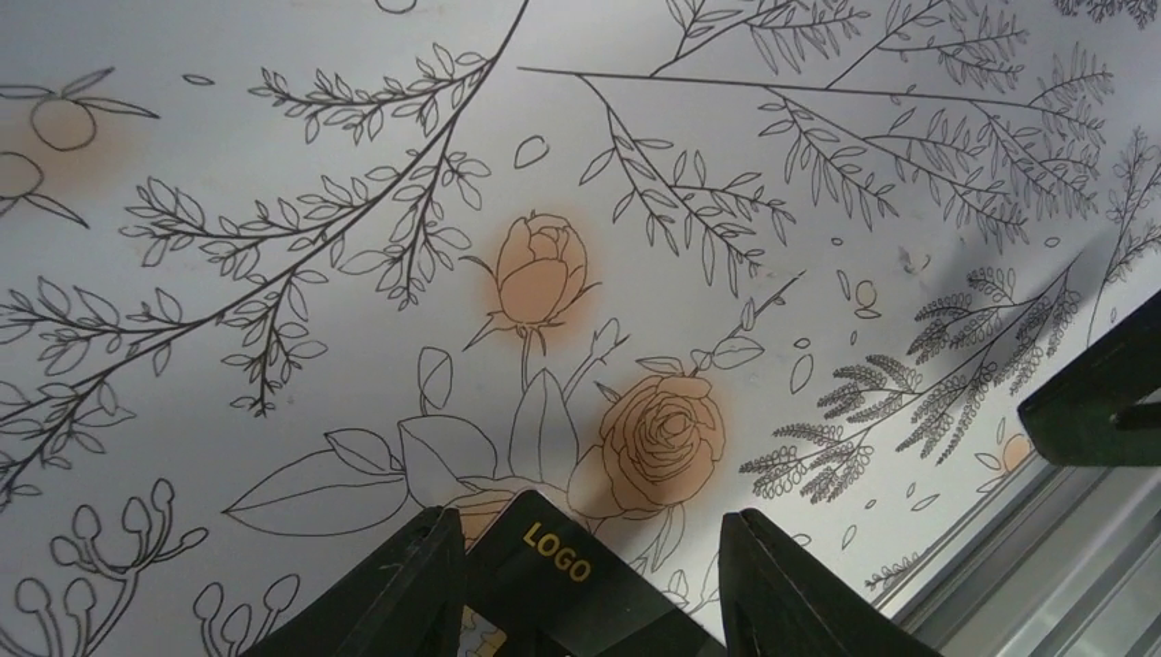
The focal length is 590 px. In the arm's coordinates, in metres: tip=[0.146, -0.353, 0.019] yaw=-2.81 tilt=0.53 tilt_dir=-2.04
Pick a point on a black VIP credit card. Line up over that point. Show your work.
Black VIP credit card: pixel (557, 591)
Going straight down, the gripper lands at: (569, 515)
Error right in the image ≈ -0.003 m
Error up in the image ≈ -0.014 m
Image right, in the arm's axes = (cos(yaw), sin(yaw)) = (cos(-2.81), sin(-2.81)) = (-0.946, -0.326)
Image up, in the arm's axes = (-sin(yaw), cos(yaw)) = (0.326, -0.946)
Move = error right × image right + error up × image up = -0.003 × (-0.946, -0.326) + (-0.014) × (0.326, -0.946) = (-0.002, 0.014) m
New position = tip + move = (0.146, -0.353) + (-0.002, 0.014) = (0.144, -0.339) m
Distance to move = √((-0.002)² + 0.014²) = 0.014 m
Lined up before moving (within 0.02 m)? 0.014 < 0.02, so yes
